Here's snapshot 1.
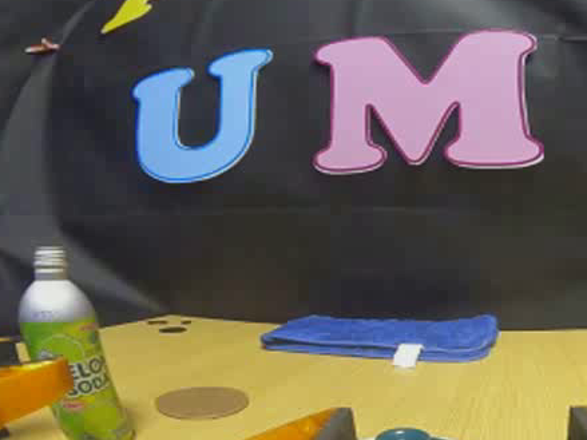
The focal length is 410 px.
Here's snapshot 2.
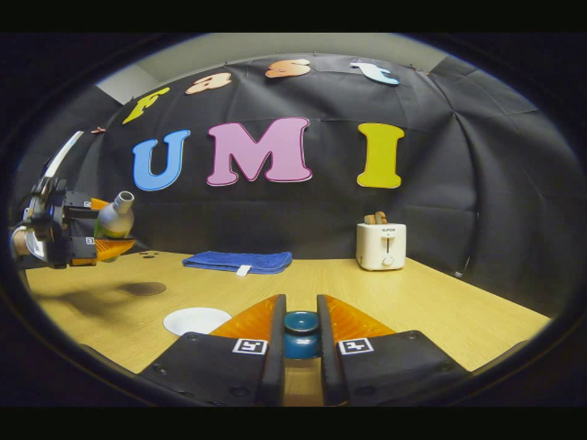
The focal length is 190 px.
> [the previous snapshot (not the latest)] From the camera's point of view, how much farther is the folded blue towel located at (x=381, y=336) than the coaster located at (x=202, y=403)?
By about 19.9 centimetres.
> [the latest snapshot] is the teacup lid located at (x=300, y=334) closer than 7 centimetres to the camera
No.
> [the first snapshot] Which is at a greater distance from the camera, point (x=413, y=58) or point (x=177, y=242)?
Point (x=177, y=242), by depth.
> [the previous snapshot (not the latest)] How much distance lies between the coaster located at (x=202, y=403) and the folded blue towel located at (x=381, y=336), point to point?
About 30.7 centimetres apart.
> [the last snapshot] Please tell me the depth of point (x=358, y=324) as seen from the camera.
8.4 centimetres.
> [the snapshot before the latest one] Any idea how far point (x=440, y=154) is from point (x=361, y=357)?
About 35.3 centimetres apart.
